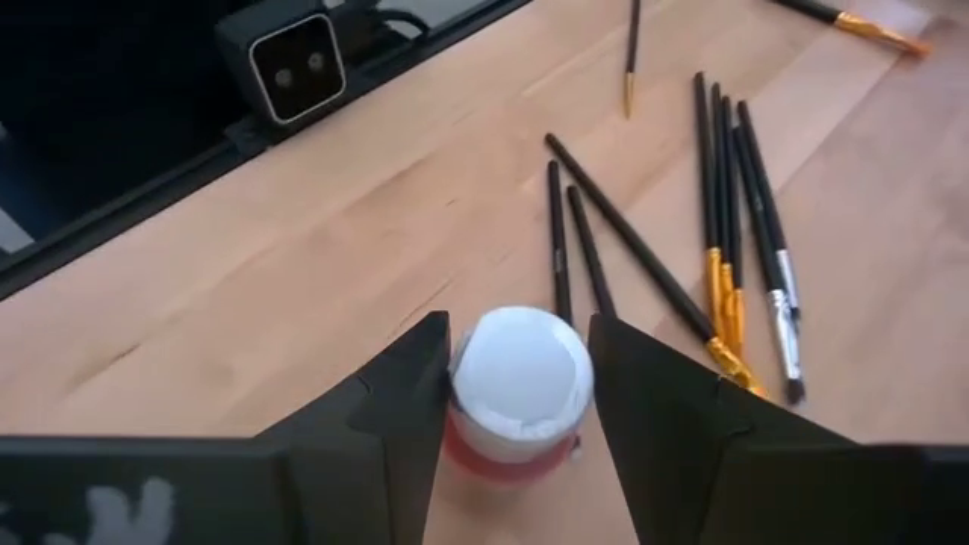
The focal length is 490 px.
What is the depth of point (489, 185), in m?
0.24
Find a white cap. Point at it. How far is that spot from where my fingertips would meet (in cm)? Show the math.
Where the fingertips would meet: pixel (527, 360), depth ≈ 10.9 cm
White cap: pixel (523, 362), depth ≈ 9.2 cm
Forward = object depth - fingertip depth = 9.2 - 10.9 = -1.7 cm
Right of the fingertips ≈ -0.2 cm
Down from the fingertips ≈ -0.2 cm
Total distance = sqrt(forward^2 + right^2 + down^2) = sqrt((-1.7)^2 + (-0.2)^2 + (-0.2)^2) = 1.7 cm
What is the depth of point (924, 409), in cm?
19.2
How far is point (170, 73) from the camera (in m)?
0.46
